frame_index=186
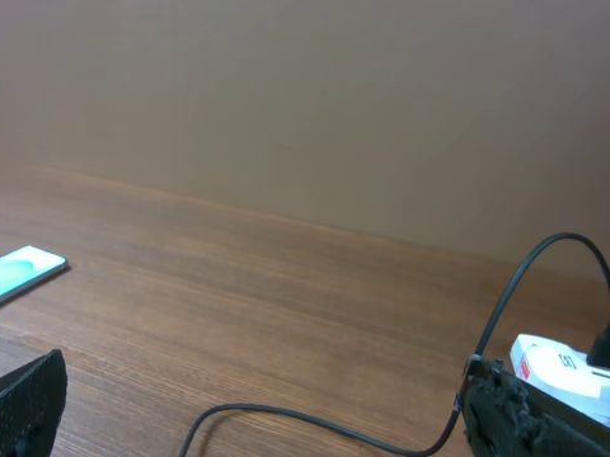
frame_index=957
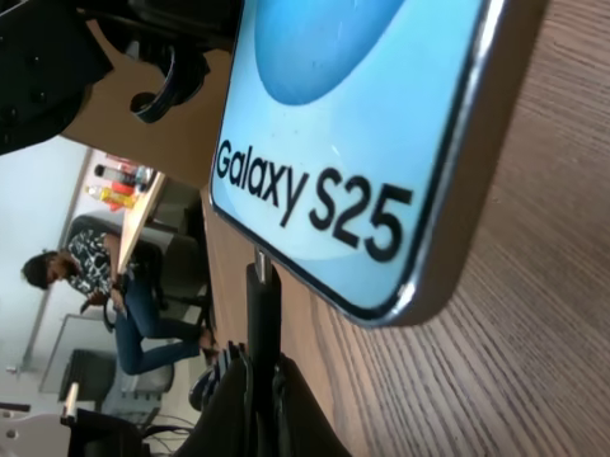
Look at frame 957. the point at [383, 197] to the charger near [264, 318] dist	0.047 m
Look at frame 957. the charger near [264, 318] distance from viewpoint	0.087 m
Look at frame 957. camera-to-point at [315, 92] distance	0.064 m
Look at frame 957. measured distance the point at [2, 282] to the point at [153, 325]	1.099 m
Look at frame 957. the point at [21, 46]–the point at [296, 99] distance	0.143 m
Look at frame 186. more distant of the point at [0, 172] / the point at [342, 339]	The point at [0, 172]
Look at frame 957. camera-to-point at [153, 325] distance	2.104 m
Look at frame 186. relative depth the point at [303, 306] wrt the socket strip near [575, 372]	0.113 m
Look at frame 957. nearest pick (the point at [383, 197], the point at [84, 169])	The point at [383, 197]
